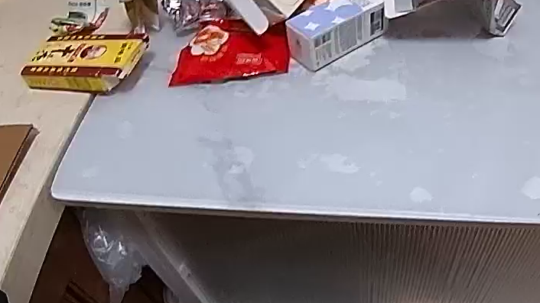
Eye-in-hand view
What is the Euclidean distance between the yellow box at (83, 59) and the small white-blue carton at (336, 28)?
A: 49.5 cm
B: 26.7 cm
B
I need the width of the small white-blue carton.
A: 5.6 cm
B: 3.1 cm
C: 10.3 cm
A
Range to the red packet?
A: 13.4 cm
B: 24.3 cm
C: 44.1 cm
C
